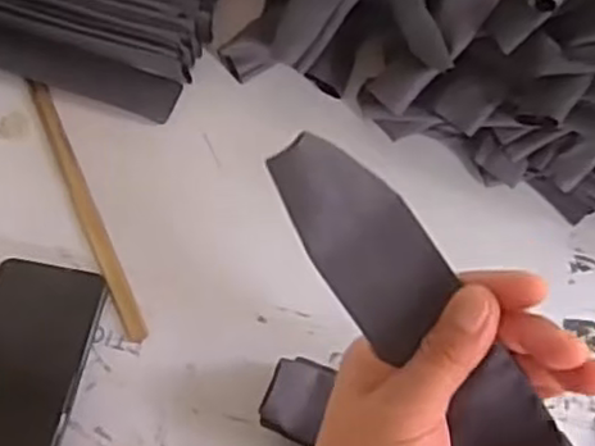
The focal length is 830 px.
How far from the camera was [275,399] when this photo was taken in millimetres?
523

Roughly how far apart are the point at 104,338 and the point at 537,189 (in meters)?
0.33

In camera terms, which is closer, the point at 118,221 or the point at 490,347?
the point at 490,347

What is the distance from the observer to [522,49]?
586 mm

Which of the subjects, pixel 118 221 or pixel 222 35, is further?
pixel 222 35

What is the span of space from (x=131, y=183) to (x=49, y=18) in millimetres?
149

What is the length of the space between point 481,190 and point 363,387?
32.3 centimetres

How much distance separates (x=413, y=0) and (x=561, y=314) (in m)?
0.25

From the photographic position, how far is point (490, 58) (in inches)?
23.76

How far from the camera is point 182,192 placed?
61.9 centimetres

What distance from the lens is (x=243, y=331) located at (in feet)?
1.91

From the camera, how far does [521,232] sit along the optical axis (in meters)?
0.61

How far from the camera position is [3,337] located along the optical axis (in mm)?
559

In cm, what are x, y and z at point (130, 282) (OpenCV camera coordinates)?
(-11.9, 4.2, 58.7)

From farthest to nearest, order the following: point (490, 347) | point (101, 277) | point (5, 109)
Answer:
point (5, 109), point (101, 277), point (490, 347)

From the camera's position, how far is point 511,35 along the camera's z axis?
56.6 centimetres

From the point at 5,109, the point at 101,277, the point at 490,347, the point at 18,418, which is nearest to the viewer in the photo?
the point at 490,347

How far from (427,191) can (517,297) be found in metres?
0.31

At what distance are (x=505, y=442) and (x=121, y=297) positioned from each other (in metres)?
0.33

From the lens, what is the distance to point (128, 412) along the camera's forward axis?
550 mm

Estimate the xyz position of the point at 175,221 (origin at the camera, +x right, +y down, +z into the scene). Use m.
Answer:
(-0.090, -0.001, 0.610)

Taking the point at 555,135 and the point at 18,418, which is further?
the point at 555,135

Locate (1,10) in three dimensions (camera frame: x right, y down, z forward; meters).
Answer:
(-0.228, -0.164, 0.649)
